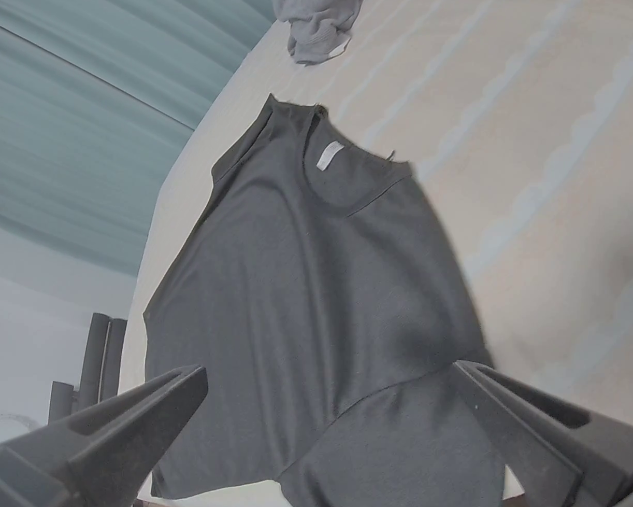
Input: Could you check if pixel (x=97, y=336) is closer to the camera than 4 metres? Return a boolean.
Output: true
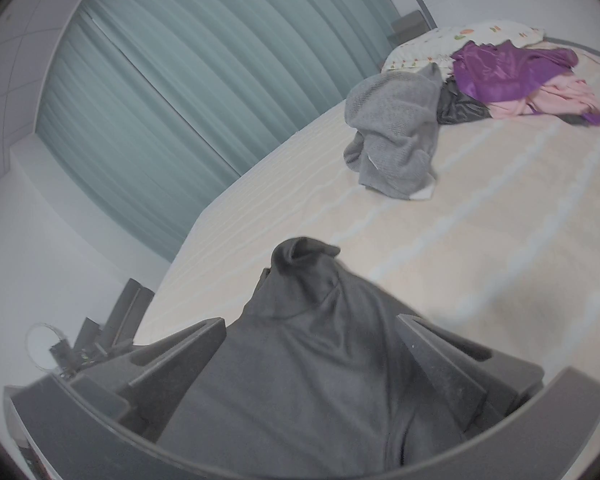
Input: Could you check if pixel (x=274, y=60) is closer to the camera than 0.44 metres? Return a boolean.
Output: false
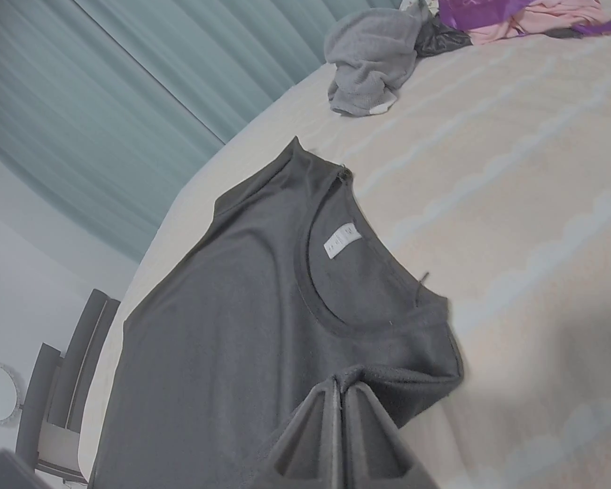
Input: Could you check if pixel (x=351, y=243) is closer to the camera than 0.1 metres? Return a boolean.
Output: false
